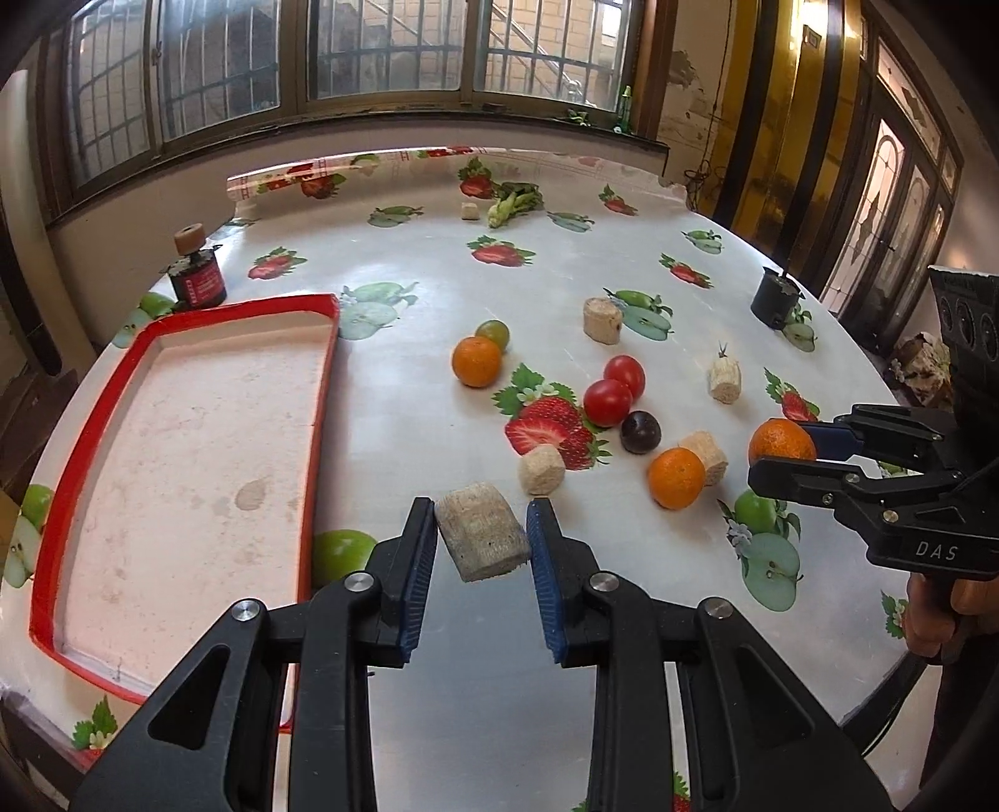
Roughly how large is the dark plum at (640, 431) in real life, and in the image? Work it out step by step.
Physical size ≈ 2.8 cm
Edges: (640, 410), (640, 455)
Size in pixels = 455 - 410 = 45 px
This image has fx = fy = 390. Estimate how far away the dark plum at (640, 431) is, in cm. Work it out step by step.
Depth = focal length × physical size / size in pixels = 390 × 2.8 / 45 = 24.3 cm
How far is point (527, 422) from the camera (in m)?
0.250
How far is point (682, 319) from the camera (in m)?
0.363
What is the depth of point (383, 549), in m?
0.095
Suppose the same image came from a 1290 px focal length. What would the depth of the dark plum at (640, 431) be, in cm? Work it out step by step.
Depth = focal length × physical size / size in pixels = 1290 × 2.8 / 45 = 80.3 cm
